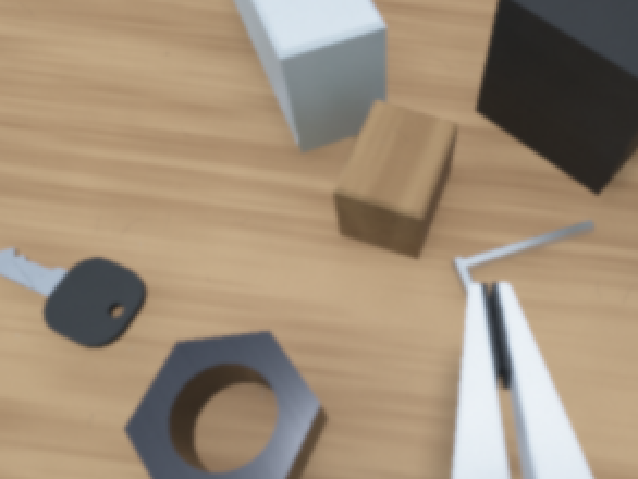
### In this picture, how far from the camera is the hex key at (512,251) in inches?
6.7

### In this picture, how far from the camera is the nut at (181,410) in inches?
6.0

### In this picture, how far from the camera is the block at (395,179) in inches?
6.2

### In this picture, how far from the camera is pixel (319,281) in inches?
7.0

